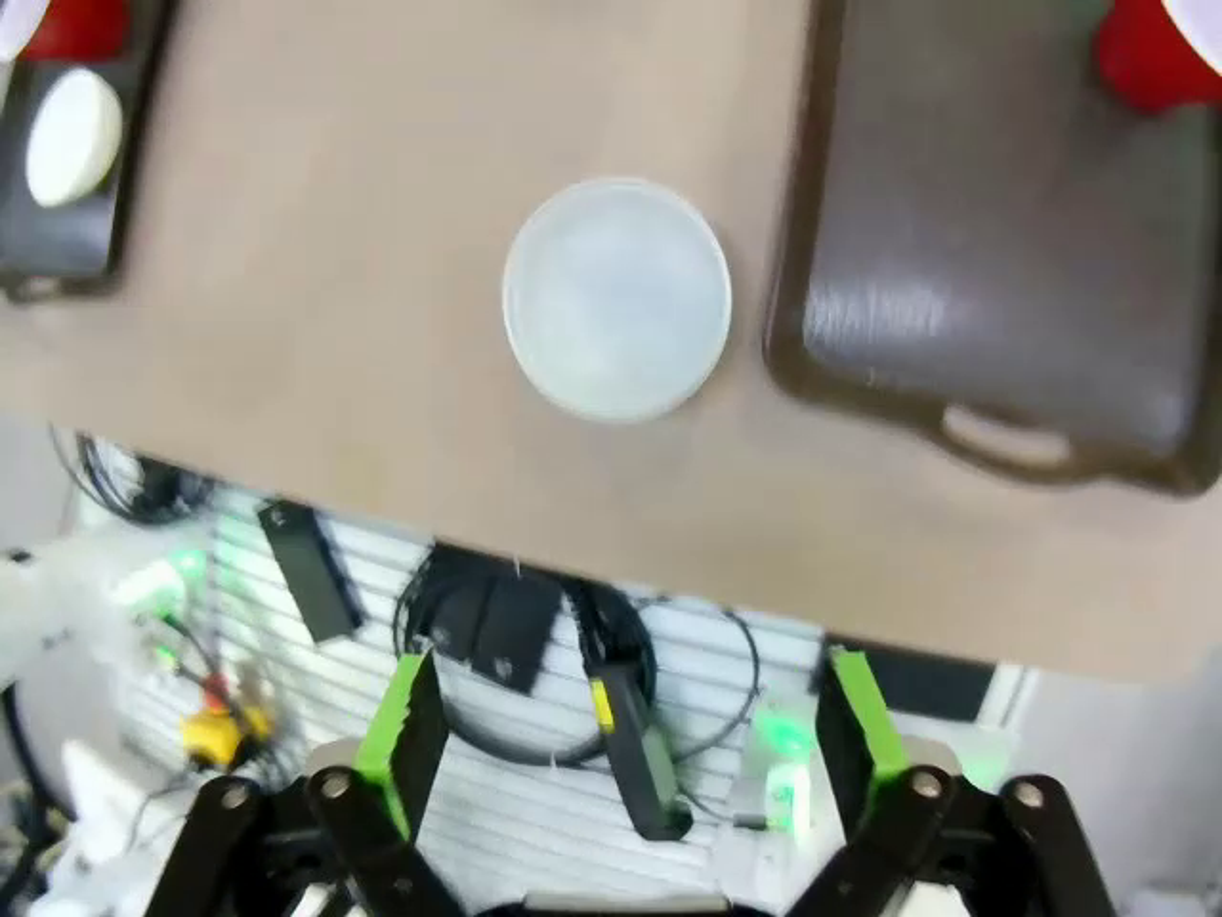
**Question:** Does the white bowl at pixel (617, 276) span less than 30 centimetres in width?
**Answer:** yep

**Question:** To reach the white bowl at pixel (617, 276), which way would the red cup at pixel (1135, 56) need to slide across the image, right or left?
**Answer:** left

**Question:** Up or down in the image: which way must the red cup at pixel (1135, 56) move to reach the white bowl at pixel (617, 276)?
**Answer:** down

